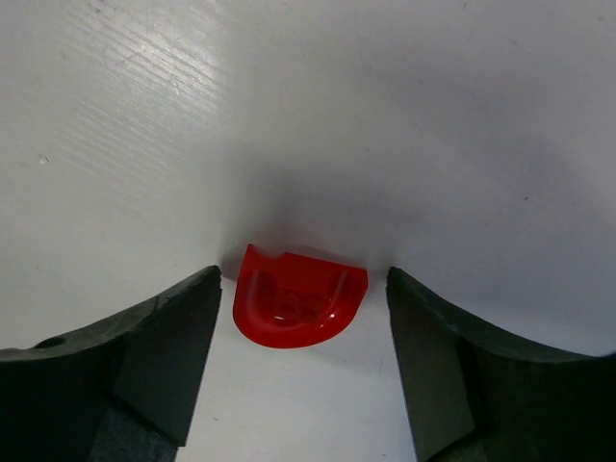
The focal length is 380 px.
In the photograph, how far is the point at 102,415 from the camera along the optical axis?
6.9 cm

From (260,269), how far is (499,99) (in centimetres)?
9.9

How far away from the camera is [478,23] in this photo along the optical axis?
3.91 inches

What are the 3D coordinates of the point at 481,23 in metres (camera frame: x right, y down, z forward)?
(0.044, -0.055, 0.099)

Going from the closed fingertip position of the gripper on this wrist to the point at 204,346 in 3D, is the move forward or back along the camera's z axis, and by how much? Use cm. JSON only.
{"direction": "back", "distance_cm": 2.0}

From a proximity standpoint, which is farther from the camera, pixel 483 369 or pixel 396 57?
pixel 396 57

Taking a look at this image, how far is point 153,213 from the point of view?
0.14 meters

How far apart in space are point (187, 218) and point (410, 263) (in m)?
0.09

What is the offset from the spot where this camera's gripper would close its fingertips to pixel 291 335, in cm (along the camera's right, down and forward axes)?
(-0.5, 2.5, 0.7)

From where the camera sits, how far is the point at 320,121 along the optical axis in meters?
0.12

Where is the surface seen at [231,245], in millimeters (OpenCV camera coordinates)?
(-32, 6, 146)

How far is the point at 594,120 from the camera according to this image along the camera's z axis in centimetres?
11.2

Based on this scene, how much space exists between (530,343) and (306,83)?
0.287ft

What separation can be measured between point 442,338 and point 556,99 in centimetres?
8.0

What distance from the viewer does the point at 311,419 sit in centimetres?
21.5

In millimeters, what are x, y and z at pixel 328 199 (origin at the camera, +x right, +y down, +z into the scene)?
(5, -10, 132)

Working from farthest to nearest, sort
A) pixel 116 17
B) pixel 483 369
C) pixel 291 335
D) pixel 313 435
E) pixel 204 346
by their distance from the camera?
pixel 313 435 → pixel 291 335 → pixel 204 346 → pixel 116 17 → pixel 483 369

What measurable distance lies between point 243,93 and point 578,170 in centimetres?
11.0

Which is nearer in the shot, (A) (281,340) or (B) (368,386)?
(A) (281,340)

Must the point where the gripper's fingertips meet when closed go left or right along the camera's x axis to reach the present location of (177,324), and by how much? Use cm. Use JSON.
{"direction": "left", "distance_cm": 3.3}

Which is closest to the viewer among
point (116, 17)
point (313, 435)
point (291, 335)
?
point (116, 17)

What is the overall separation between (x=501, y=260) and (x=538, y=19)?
3.22 inches

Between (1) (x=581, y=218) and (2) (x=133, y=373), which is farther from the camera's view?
(1) (x=581, y=218)

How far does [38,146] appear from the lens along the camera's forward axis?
12.6 cm

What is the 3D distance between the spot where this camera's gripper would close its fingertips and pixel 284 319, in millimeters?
19

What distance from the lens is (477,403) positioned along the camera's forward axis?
0.209 ft

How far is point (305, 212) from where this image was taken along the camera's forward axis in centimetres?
13.6
